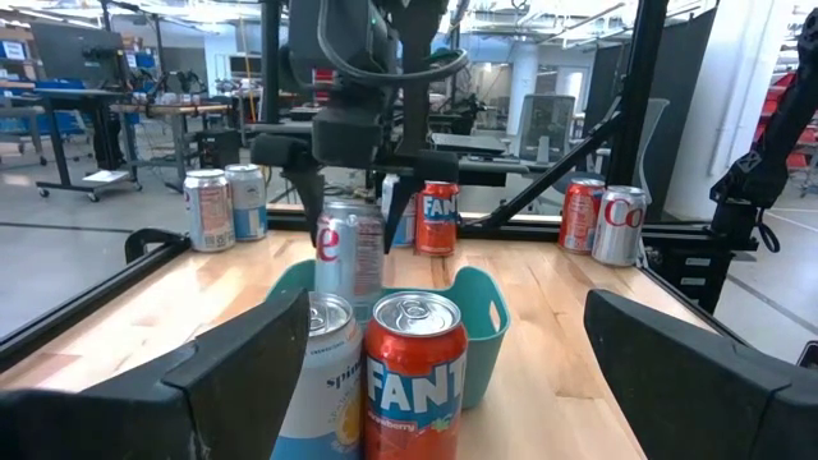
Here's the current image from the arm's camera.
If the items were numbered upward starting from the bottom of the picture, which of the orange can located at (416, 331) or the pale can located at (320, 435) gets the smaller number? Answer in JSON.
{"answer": "the pale can"}

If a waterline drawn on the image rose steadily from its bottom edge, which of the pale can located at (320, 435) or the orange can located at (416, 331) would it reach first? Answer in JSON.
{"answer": "the pale can"}

